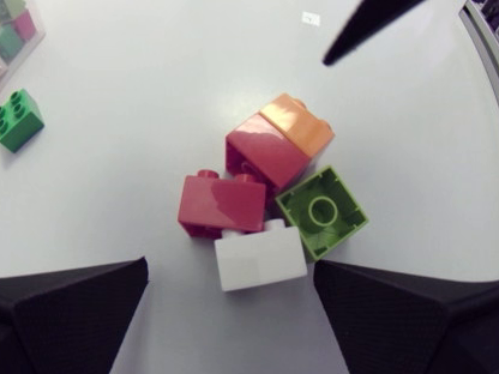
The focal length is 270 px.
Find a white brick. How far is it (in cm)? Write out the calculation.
Position in the image: (259, 254)
Edge pixels: (217, 264), (302, 245)
Span in pixels = sqrt((302 - 217)**2 + (264 - 245)**2) = 87 px
Actual span ~ 3.2 cm
Depth = focal length * actual span / span in pixels = 270 * 3.2 / 87 = 9.9 cm
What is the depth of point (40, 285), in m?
0.05
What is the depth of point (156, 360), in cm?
10.9
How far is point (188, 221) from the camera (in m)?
0.10
